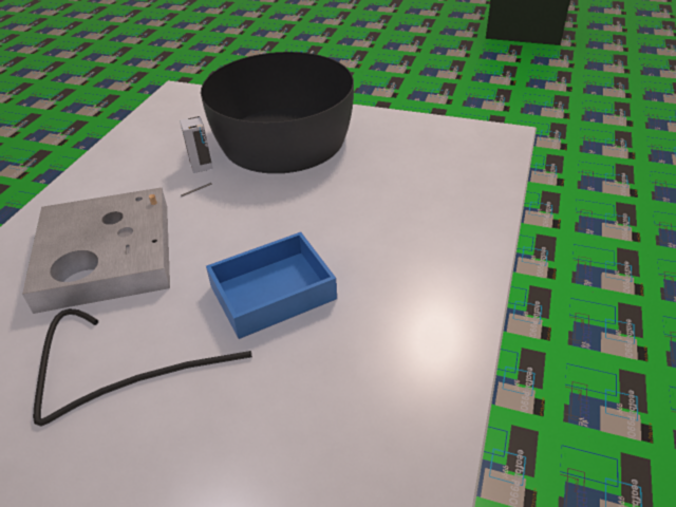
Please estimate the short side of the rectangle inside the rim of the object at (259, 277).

7.9 centimeters

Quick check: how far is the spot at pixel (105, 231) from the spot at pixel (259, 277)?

19.5 centimeters

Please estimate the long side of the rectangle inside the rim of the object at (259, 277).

10.7 centimeters

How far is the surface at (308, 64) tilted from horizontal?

87°

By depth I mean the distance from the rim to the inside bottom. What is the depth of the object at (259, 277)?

2.8 centimeters

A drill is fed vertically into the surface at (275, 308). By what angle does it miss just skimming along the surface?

1°

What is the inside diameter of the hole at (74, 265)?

5.2 centimeters

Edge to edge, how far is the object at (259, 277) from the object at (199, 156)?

22.5 centimeters

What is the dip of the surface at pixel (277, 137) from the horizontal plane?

85°

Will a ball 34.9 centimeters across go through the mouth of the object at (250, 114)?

No

